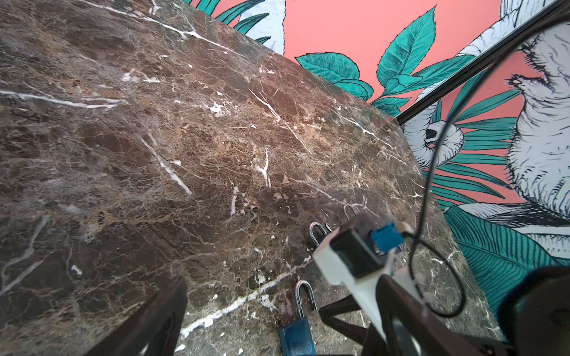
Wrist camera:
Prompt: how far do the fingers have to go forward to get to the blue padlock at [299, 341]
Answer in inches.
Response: 2.2 in

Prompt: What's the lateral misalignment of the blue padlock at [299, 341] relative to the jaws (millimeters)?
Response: right by 24 mm

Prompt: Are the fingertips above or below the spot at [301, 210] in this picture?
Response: below

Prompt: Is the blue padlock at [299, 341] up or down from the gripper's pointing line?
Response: down

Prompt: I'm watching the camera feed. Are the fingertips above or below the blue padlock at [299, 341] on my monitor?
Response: above

